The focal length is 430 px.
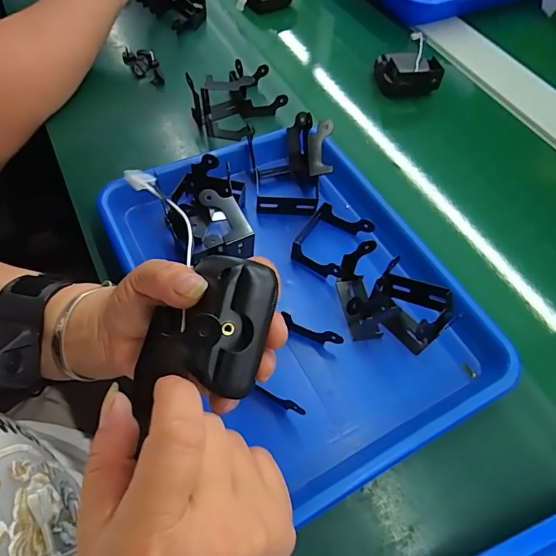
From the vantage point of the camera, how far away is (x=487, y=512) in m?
0.296

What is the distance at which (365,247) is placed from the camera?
1.164 feet

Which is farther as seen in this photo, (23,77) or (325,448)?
(23,77)

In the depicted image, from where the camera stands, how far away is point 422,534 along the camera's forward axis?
286 millimetres

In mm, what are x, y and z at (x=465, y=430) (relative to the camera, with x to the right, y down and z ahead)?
(146, 119, 331)

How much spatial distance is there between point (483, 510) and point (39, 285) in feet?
1.109

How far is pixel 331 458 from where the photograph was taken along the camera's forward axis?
303 millimetres

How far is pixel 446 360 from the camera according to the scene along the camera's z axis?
13.91 inches

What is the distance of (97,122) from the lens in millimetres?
545

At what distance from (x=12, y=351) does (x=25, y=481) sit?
0.068 metres

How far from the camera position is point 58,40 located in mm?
455

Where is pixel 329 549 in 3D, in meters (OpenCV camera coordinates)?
(0.033, 0.177, 0.278)

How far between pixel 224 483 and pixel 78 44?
0.500 metres

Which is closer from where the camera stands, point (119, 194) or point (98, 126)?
point (119, 194)

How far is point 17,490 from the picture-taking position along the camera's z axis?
0.213m

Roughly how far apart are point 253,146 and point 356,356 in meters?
0.241

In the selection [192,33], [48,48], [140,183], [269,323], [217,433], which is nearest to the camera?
[217,433]

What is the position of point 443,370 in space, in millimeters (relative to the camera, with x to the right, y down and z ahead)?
(135, 75, 348)

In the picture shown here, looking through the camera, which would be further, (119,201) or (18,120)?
(18,120)

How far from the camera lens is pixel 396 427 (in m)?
0.319

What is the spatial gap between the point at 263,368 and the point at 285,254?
0.672 feet

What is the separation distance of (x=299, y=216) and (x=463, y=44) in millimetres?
462

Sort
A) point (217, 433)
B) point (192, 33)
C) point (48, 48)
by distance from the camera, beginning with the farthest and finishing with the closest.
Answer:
point (192, 33) → point (48, 48) → point (217, 433)
